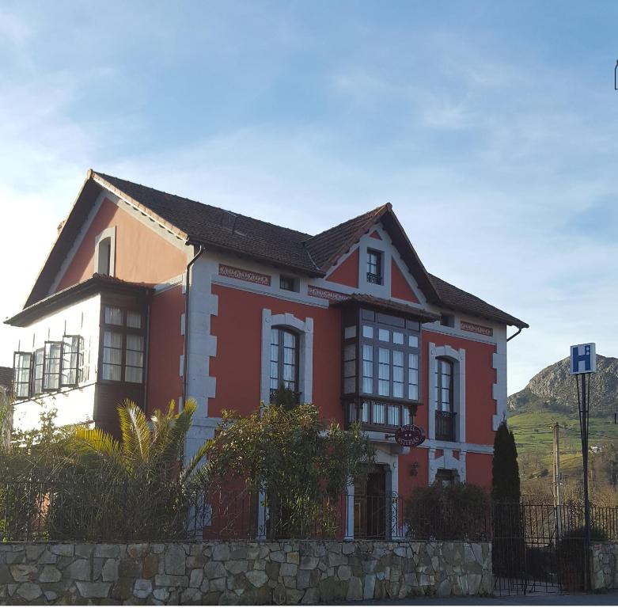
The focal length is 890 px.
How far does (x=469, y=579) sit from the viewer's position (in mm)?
17500

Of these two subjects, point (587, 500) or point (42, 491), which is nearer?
point (42, 491)

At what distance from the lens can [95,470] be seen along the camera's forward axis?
14.7 meters

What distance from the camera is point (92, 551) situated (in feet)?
42.9

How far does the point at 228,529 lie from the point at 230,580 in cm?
174

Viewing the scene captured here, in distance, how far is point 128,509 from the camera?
14.0 metres

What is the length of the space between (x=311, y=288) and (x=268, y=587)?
957cm

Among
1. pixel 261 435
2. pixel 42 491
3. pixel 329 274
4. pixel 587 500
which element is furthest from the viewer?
pixel 329 274

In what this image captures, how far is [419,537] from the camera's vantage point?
18.4 metres

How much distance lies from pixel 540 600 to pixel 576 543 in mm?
2922

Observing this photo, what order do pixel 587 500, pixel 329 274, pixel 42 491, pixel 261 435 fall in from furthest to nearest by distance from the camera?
pixel 329 274 > pixel 587 500 > pixel 261 435 > pixel 42 491

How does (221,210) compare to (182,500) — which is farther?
(221,210)

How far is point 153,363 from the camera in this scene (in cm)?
2106

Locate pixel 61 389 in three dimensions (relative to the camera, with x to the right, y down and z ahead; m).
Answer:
(-6.00, 2.08, 21.52)

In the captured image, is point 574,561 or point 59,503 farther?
point 574,561

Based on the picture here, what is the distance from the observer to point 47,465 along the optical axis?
15.0m

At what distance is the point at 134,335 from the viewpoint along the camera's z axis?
2134 cm

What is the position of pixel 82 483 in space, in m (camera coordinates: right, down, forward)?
(-3.53, 2.80, 13.88)

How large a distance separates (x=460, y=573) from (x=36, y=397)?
11.8m

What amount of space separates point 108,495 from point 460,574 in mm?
7435

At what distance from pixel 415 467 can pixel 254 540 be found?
10.0 meters

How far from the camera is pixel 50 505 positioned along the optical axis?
13680 millimetres

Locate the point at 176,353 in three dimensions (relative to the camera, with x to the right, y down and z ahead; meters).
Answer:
(-3.04, 1.13, 20.28)
